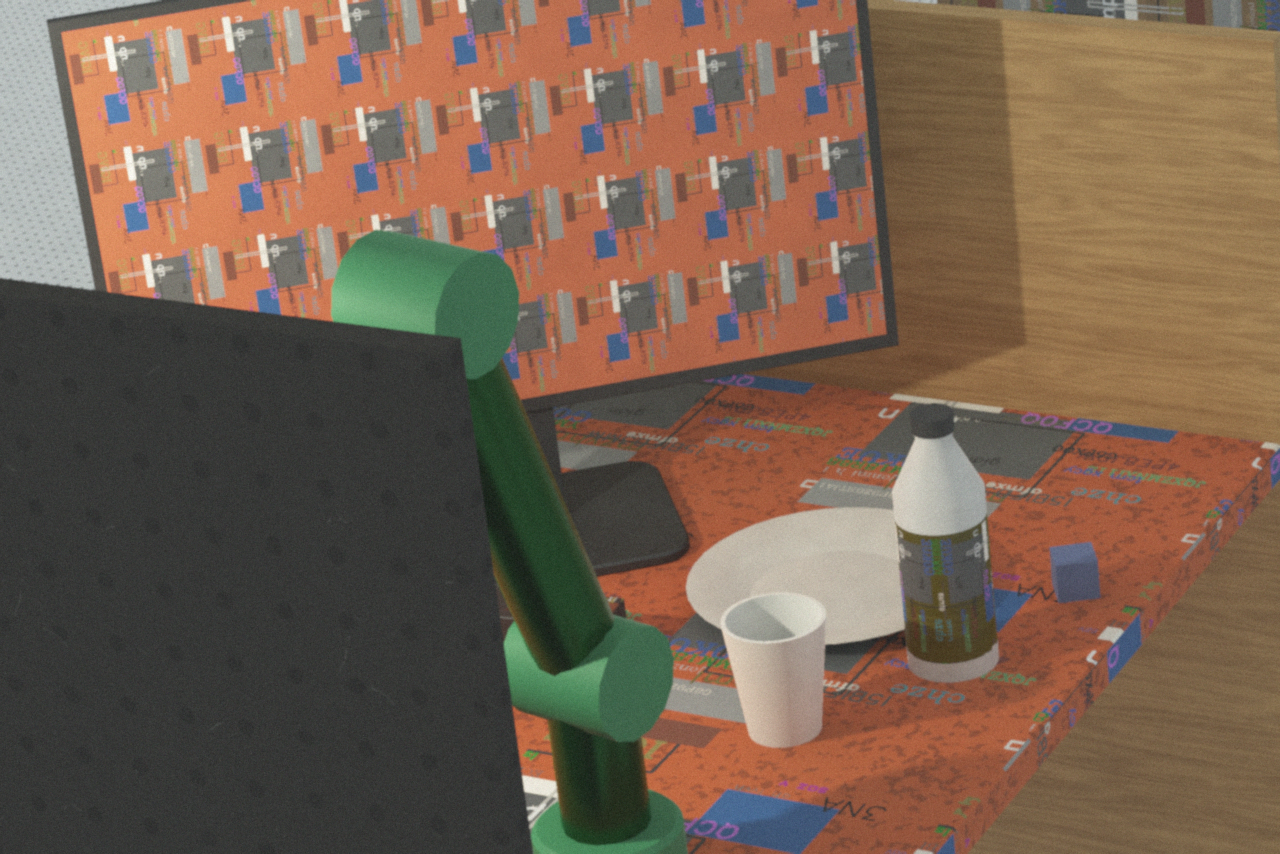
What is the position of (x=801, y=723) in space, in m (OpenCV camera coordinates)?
(0.111, 0.203, 2.895)

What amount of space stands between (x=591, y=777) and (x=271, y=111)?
606 mm

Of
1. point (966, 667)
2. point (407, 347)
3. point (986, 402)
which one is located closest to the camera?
point (407, 347)

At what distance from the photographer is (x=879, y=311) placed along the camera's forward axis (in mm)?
3203

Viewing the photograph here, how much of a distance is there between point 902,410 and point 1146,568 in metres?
0.347

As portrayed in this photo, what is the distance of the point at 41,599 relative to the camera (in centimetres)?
233.8

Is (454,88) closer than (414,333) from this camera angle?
No

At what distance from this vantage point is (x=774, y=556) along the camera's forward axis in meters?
3.145

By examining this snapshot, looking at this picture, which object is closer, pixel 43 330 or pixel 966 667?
pixel 43 330

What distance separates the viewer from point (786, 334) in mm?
3197

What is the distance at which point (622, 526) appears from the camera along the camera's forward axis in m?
3.211

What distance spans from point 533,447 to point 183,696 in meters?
0.357

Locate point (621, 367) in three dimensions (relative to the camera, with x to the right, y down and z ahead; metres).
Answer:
(-0.014, -0.045, 3.183)

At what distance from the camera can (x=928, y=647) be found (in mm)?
2952

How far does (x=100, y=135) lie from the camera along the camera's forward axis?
3032 millimetres

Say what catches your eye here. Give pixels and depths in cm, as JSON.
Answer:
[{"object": "cube", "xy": [1075, 572], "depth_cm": 303.6}, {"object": "monitor", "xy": [524, 149], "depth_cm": 309.6}]

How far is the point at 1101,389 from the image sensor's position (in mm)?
3295

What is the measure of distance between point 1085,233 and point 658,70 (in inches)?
14.90
